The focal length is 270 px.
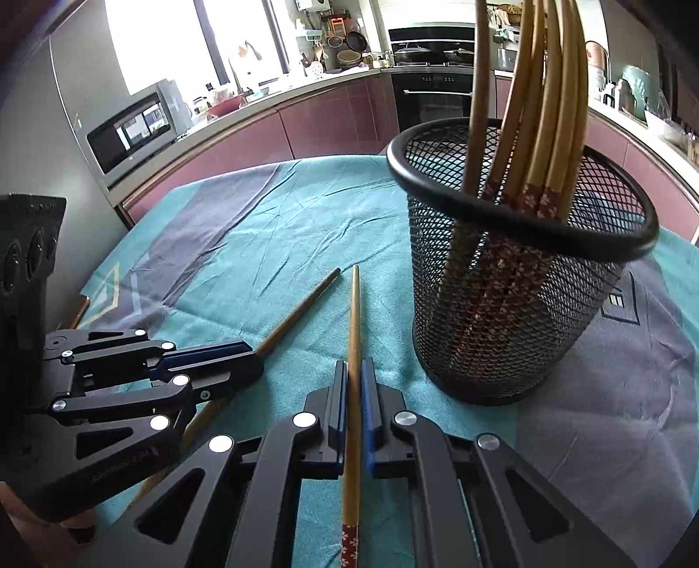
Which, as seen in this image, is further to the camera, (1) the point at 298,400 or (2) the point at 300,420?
(1) the point at 298,400

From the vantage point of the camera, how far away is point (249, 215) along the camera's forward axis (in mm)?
242

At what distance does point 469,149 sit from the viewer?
8.0cm

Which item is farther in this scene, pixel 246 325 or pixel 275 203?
pixel 275 203

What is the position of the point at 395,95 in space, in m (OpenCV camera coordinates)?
(0.343, -1.619, 1.614)

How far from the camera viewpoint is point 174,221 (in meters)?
0.29

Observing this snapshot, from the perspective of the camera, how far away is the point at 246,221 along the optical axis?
0.24 meters

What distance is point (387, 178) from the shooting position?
23.0 cm

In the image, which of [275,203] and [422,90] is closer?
[275,203]

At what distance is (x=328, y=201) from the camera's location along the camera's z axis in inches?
8.89

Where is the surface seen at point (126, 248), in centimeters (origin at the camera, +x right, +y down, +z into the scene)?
(-35.1, -8.4, 30.3)

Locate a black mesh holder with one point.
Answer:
(516, 306)

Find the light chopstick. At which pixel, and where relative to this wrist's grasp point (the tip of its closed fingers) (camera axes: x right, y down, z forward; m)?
(355, 315), offset (0.001, -0.030, 0.006)

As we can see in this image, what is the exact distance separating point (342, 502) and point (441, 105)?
7.419 ft

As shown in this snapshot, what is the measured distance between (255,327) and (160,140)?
869mm

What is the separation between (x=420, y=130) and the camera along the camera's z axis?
75mm

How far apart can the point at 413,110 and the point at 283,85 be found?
39.64 inches

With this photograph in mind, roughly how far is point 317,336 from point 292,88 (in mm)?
1176

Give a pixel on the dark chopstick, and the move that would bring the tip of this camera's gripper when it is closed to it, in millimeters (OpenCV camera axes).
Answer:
(306,302), offset (-27, -37, 24)

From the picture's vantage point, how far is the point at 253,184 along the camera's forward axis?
0.28 metres
